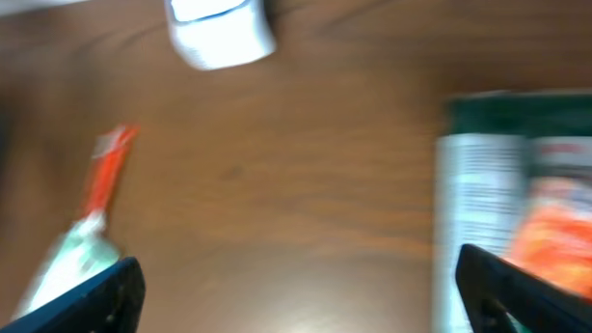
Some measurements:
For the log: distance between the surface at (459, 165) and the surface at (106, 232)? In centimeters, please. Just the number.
42.6
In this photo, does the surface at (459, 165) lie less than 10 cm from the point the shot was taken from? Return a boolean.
False
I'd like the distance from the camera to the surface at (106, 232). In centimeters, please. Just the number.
40.8
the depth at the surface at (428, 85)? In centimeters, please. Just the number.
31.3
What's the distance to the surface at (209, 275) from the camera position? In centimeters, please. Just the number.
35.2
